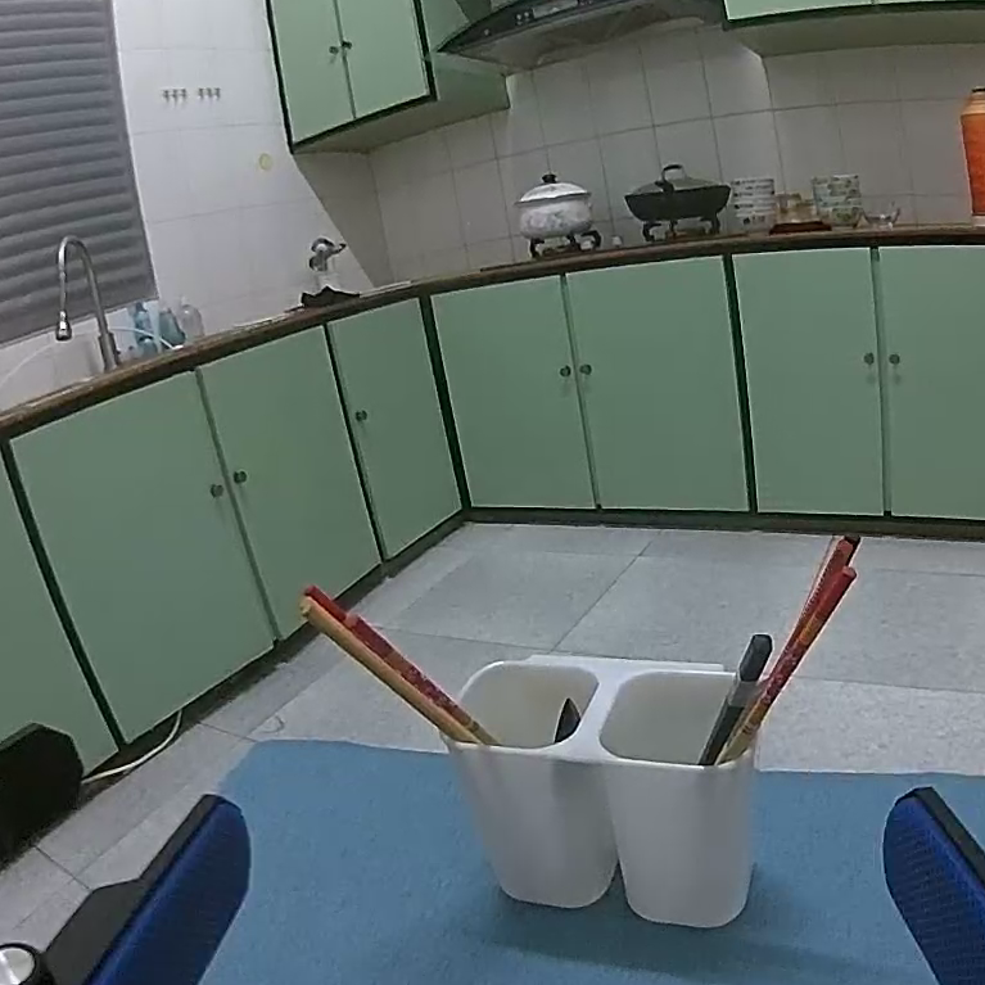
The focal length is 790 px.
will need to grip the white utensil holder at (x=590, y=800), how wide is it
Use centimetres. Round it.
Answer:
14 cm.
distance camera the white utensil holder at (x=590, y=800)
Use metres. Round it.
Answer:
0.37 m.
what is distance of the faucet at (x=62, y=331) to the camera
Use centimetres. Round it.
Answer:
149 cm.
